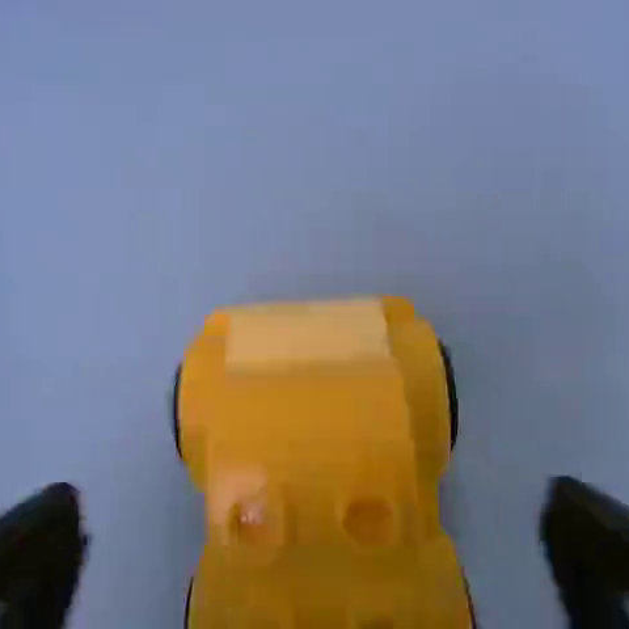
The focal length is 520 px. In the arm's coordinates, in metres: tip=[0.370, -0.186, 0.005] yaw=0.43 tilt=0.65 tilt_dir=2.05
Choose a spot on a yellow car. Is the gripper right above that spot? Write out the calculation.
Yellow car: pixel (313, 421)
Spot straight below the gripper: (314, 508)
Gap right in the image ≈ 0.001 m
Gap up in the image ≈ 0.016 m
Image right, in the arm's axes = (cos(yaw), sin(yaw)) = (cos(0.43), sin(0.43)) = (0.909, 0.417)
Image up, in the arm's axes = (-sin(yaw), cos(yaw)) = (-0.417, 0.909)
Move = gap right × image right + gap up × image up = 0.001 × (0.909, 0.417) + 0.016 × (-0.417, 0.909) = (-0.006, 0.015) m
Target = tip + move = (0.370, -0.186) + (-0.006, 0.015) = (0.364, -0.171) m
Length of the move = √((-0.006)² + 0.015²) = 0.016 m
Lined up (within 0.02 m)? 0.016 < 0.02, so yes
